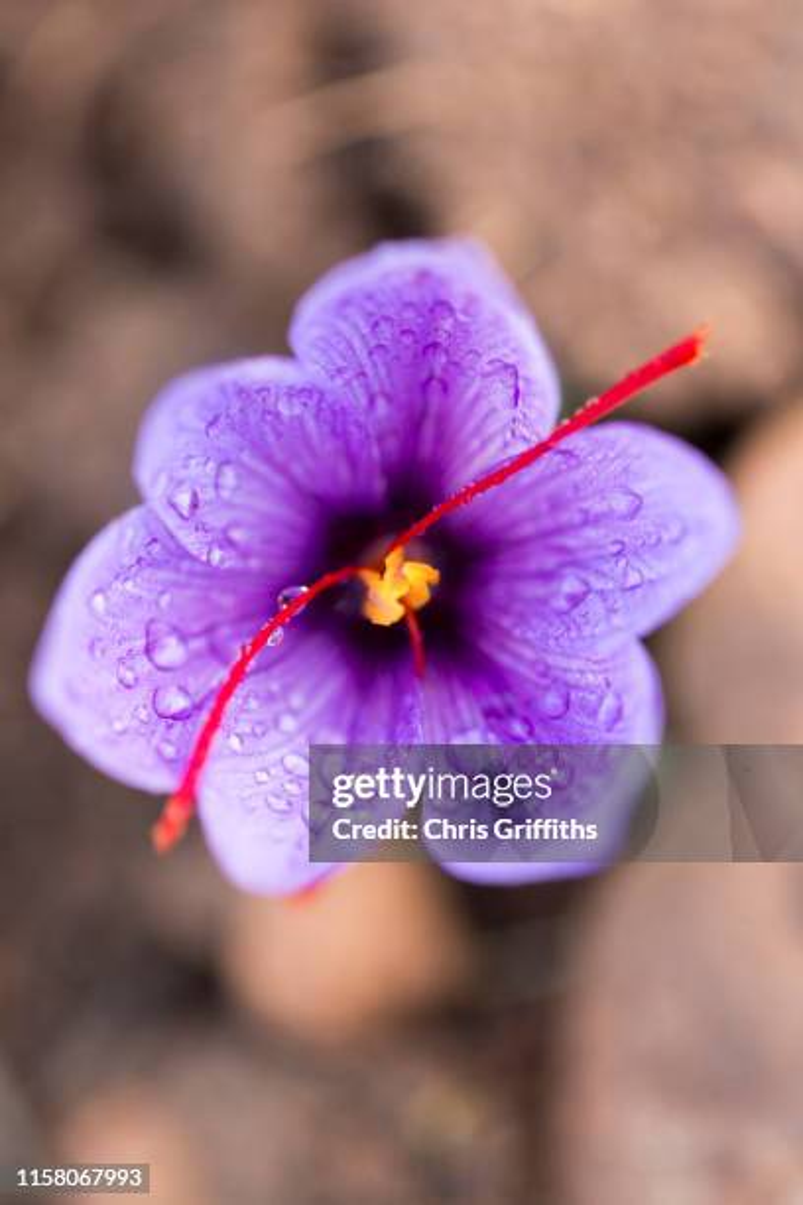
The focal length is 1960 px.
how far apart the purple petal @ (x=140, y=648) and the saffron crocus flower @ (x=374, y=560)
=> 2.1 centimeters.
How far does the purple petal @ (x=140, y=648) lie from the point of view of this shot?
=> 12.8 centimeters.
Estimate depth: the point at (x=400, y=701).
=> 13.7 centimeters.
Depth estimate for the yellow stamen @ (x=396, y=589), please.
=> 13.3 centimeters.
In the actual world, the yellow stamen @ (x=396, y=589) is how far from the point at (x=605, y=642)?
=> 1.5 centimeters.
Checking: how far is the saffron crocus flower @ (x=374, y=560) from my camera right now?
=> 14.1 centimeters.
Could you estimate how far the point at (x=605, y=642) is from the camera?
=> 13.0 centimeters.
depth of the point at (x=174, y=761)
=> 12.8 centimeters.
